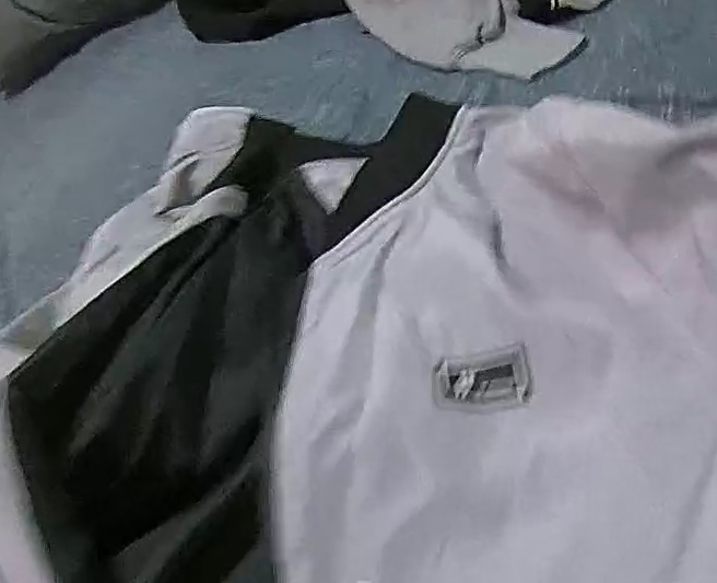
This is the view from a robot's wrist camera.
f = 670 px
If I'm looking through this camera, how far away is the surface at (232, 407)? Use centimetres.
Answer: 32.2
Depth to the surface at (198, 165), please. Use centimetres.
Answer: 44.3
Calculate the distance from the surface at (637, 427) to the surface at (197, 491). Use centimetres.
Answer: 20.4
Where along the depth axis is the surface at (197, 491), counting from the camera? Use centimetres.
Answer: 31.0
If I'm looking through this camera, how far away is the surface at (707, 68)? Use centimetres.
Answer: 42.4
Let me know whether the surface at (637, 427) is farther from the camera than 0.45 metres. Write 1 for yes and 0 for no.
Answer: 0
